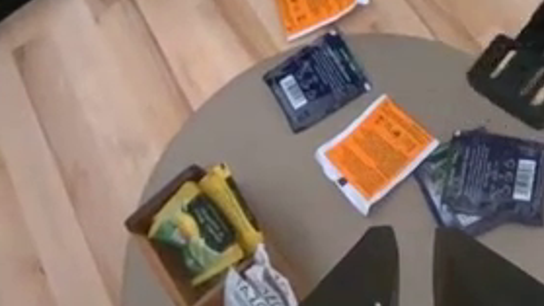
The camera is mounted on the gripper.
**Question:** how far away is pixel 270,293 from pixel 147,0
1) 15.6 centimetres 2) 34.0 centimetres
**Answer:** 2) 34.0 centimetres

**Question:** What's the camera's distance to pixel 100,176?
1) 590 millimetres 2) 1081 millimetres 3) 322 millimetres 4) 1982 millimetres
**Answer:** 1) 590 millimetres

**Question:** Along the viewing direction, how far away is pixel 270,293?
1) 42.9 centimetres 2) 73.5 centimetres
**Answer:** 1) 42.9 centimetres

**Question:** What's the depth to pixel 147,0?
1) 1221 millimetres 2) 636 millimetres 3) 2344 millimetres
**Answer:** 2) 636 millimetres

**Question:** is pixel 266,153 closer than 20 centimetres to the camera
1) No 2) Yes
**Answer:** 1) No

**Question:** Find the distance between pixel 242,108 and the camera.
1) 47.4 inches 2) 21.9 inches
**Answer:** 2) 21.9 inches

